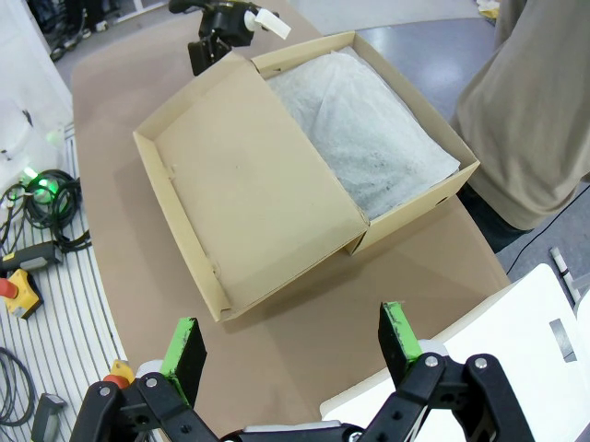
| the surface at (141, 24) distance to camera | 210.0 cm |
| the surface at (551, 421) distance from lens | 30.4 cm |
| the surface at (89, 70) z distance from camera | 101.6 cm |
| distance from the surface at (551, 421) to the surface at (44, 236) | 151.9 cm |
